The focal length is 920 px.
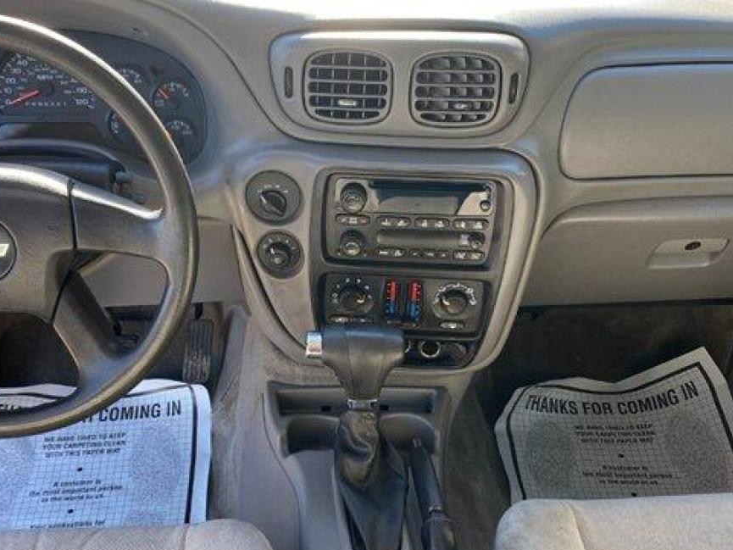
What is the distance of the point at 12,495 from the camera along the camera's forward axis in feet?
5.17

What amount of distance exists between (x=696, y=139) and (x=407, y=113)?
0.42 metres

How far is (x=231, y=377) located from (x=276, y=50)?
804 mm

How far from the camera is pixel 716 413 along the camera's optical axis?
1870 mm

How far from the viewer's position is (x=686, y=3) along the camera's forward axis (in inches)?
52.1

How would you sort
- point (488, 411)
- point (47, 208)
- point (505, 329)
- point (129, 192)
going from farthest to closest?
point (488, 411), point (505, 329), point (129, 192), point (47, 208)

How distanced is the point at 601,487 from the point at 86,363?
109cm

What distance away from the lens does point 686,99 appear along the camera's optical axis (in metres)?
1.29

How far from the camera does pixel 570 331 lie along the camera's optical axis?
2.02 metres

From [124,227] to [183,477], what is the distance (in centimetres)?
74

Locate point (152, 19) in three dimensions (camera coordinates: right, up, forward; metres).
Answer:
(-0.27, 0.33, 1.19)

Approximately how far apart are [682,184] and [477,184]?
32 cm

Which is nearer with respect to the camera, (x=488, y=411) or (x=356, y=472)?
(x=356, y=472)

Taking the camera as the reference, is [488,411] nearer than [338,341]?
No

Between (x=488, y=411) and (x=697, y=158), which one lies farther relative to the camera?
(x=488, y=411)

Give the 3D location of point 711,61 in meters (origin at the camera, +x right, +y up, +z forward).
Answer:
(0.47, 0.29, 1.29)

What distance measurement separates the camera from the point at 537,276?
60.4 inches

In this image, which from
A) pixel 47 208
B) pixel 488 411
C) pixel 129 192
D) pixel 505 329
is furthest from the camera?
pixel 488 411

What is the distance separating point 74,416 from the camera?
102 cm

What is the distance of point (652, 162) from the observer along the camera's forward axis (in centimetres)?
133

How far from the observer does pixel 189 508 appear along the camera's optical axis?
5.14ft

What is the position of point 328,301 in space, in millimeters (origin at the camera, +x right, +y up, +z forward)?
(-58, -40, 1380)

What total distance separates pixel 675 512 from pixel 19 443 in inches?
45.1
